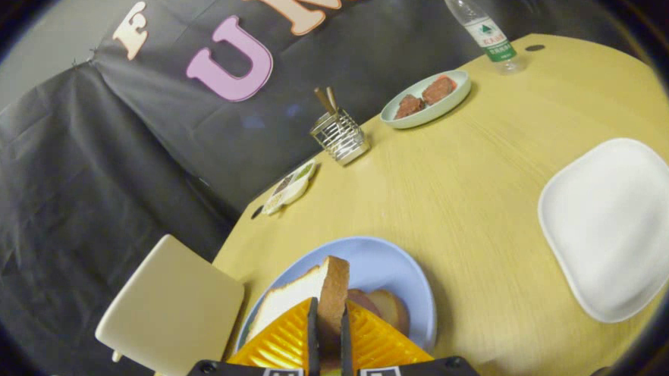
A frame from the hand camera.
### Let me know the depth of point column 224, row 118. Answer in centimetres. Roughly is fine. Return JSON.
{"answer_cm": 85}

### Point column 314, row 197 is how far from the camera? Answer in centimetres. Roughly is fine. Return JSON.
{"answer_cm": 49}

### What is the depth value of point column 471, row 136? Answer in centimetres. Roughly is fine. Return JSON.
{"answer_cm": 29}

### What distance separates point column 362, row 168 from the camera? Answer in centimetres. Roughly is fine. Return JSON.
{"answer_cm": 45}

